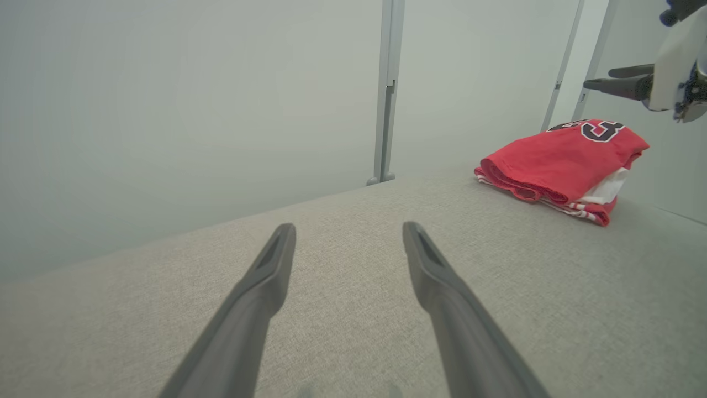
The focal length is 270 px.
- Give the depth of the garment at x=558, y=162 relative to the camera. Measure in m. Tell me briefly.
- The garment at x=558, y=162 sits about 0.383 meters away.
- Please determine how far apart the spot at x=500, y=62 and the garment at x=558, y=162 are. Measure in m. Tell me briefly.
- They're about 0.741 meters apart.
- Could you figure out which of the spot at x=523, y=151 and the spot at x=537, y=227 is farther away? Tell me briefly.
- The spot at x=523, y=151 is more distant.
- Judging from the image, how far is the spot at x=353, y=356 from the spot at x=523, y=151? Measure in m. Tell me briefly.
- Approximately 0.386 meters.
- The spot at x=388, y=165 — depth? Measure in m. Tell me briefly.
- 0.834 meters from the camera.
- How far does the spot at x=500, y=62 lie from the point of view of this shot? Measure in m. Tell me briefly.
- The spot at x=500, y=62 sits about 0.929 meters away.
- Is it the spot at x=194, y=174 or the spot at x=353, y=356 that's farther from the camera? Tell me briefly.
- the spot at x=194, y=174
